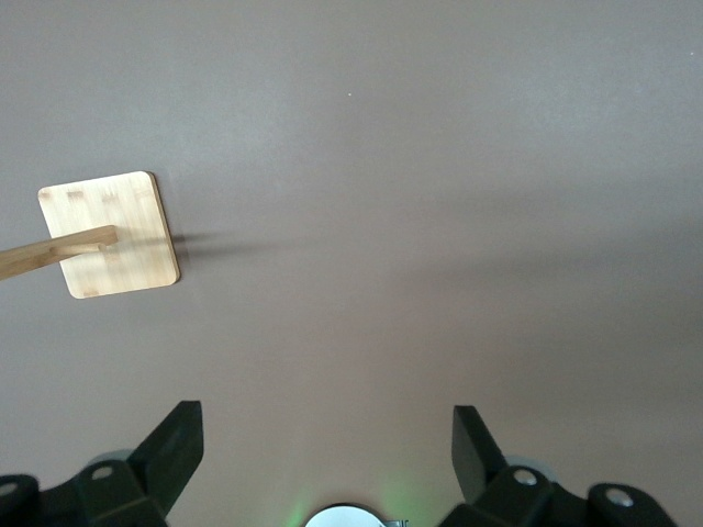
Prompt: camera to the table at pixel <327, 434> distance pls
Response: Its depth is about 67.5 centimetres.

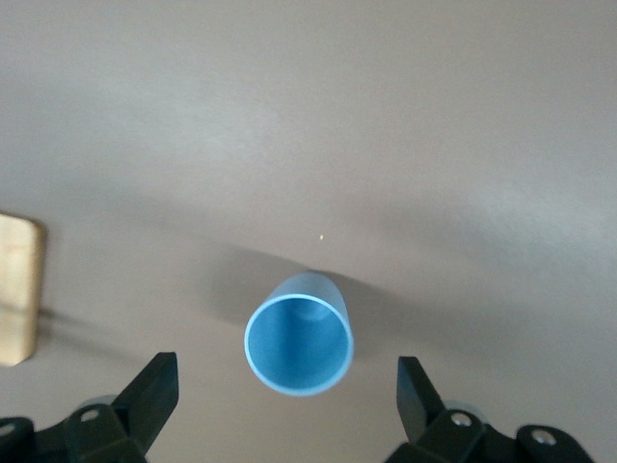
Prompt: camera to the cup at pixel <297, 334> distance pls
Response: Its depth is about 35.6 centimetres.

